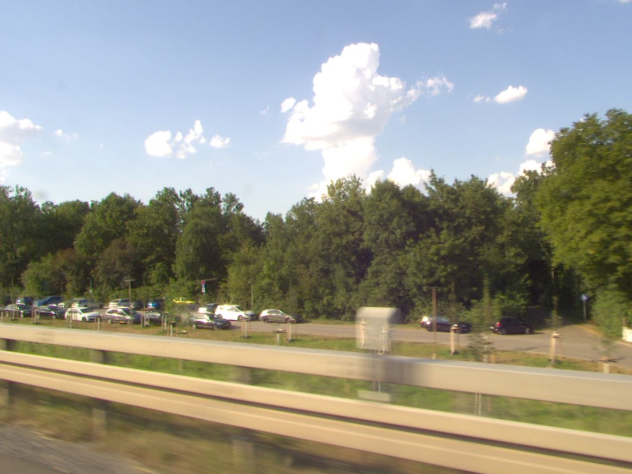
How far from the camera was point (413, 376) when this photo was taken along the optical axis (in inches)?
1040

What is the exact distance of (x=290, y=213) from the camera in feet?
228

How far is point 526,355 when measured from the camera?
114ft

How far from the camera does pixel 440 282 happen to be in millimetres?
46812

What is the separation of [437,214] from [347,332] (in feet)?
54.3

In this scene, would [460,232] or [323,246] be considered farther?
[323,246]

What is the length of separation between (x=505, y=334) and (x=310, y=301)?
69.8ft

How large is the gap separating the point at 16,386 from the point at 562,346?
3800 cm

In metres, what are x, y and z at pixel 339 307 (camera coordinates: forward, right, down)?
(54.44, 2.59, 7.07)

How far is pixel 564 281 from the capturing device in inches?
2249

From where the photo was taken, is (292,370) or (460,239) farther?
(460,239)

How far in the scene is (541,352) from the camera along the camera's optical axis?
3562 cm

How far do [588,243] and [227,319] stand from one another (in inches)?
1318

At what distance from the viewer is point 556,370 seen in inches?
1208

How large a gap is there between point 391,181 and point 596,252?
21.2 metres

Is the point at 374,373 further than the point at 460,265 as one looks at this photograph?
No

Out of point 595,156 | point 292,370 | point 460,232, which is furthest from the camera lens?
point 460,232

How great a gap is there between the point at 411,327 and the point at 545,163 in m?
37.2

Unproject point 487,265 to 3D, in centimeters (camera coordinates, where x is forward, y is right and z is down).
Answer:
(5211, 1754, 275)

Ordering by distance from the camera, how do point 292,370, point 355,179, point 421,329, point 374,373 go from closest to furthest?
point 374,373 → point 292,370 → point 421,329 → point 355,179

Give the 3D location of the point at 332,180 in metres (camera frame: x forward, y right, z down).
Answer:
(77.03, 2.60, -7.81)

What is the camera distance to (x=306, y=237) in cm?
7072

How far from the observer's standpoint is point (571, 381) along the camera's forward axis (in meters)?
25.0
